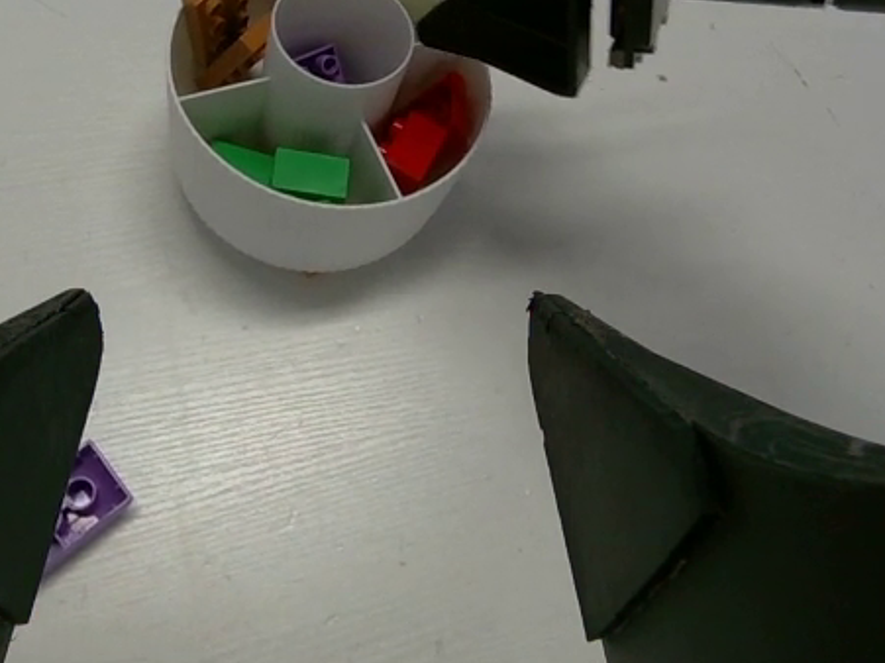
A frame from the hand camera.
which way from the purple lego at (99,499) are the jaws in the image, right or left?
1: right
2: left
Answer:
1
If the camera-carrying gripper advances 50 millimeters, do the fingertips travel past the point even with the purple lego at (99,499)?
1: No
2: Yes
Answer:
2
